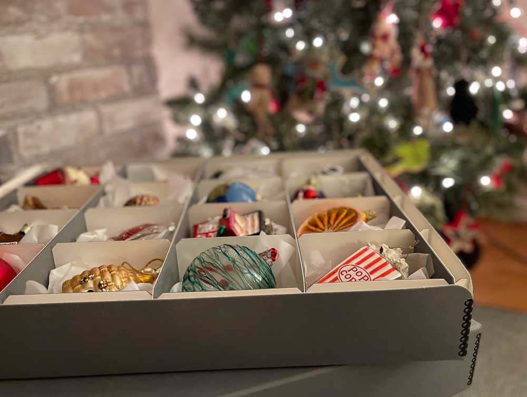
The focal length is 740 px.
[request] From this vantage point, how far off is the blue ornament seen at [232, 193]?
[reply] 89.4 centimetres
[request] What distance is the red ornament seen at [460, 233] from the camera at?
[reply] 136.0 centimetres
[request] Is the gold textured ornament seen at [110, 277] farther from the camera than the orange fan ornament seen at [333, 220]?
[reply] nope
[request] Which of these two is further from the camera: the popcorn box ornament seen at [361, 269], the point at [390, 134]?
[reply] the point at [390, 134]
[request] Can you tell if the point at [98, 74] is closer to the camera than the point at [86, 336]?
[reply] nope
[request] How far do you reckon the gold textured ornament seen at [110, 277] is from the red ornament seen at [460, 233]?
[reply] 82.4 centimetres
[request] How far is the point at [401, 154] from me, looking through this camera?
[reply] 125.0 centimetres
